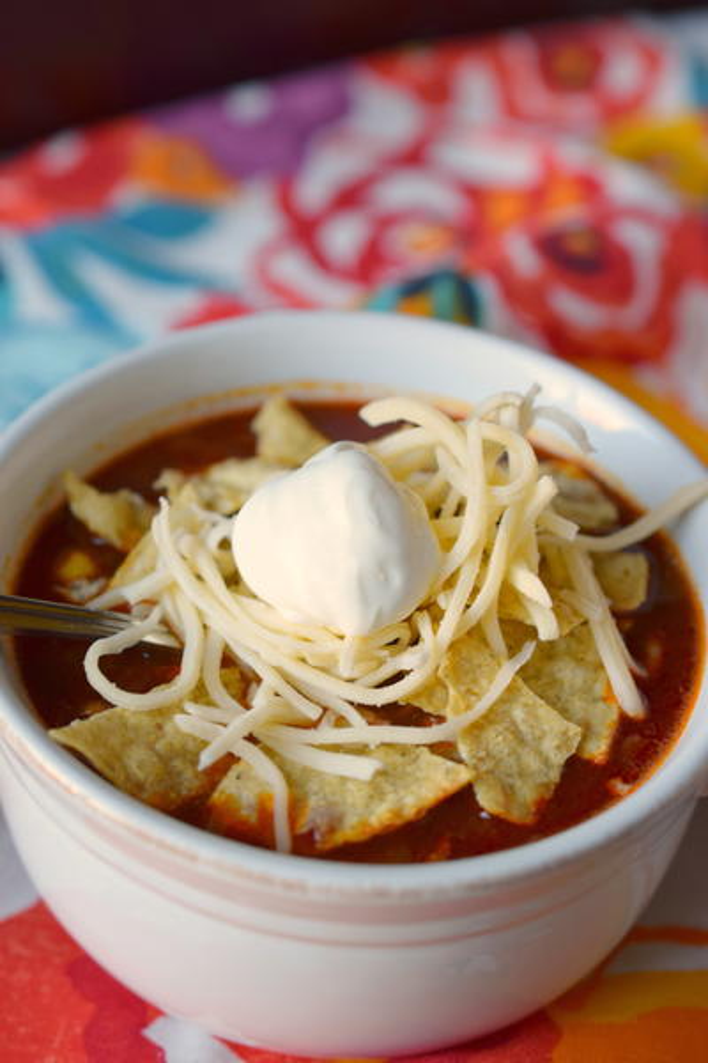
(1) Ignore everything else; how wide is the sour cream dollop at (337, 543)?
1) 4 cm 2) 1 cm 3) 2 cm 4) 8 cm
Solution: 1
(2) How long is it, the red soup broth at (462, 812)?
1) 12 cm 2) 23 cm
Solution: 1
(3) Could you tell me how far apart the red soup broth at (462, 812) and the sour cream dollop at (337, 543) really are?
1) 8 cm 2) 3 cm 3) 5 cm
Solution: 3
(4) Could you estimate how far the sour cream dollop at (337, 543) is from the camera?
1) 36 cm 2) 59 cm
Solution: 1
